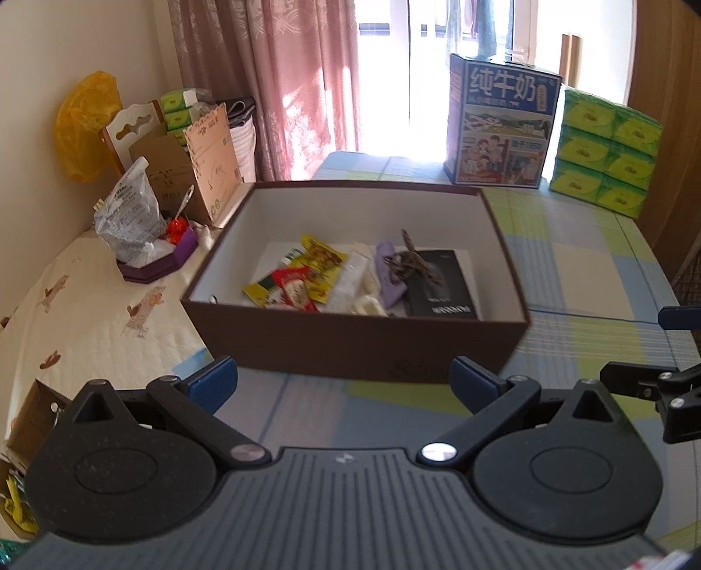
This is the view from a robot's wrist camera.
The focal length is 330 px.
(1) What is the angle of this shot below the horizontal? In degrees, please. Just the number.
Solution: 46
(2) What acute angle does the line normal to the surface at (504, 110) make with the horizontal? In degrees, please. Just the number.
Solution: 0
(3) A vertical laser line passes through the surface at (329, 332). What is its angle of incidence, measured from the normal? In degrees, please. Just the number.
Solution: 89
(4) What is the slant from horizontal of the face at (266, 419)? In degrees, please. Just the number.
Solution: 0
